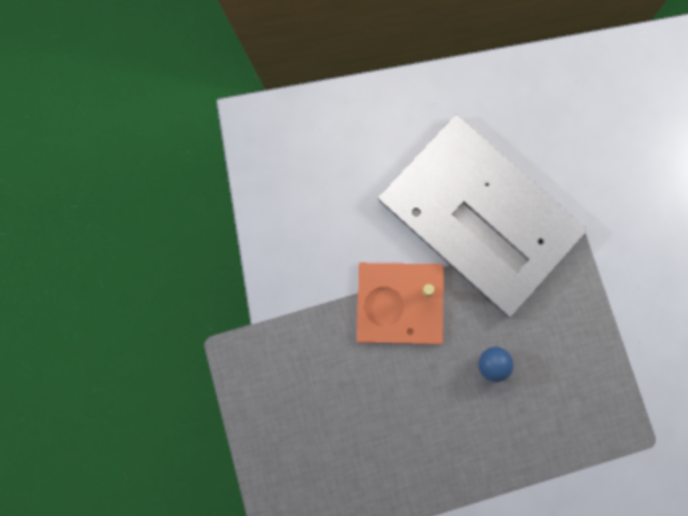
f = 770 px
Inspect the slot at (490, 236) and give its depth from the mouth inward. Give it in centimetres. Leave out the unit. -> 1.9
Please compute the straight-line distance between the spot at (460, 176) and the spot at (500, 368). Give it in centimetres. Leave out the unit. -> 22.6
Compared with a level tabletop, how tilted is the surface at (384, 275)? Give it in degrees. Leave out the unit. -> 0
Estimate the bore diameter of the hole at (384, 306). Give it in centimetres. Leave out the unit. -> 4.6
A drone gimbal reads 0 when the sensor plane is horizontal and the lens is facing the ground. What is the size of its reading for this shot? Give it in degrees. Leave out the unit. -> 7
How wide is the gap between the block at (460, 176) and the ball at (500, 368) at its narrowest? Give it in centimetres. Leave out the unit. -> 3.6
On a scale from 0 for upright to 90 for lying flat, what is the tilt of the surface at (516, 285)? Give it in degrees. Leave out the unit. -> 90
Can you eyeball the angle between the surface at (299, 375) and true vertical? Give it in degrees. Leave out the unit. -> 90
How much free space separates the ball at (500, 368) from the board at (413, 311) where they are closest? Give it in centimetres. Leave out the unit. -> 4.5
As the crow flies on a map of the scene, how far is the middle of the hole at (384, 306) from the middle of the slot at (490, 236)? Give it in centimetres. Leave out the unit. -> 14.7
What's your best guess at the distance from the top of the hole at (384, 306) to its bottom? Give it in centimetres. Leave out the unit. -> 0.7
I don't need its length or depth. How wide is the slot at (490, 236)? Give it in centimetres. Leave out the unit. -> 2.3
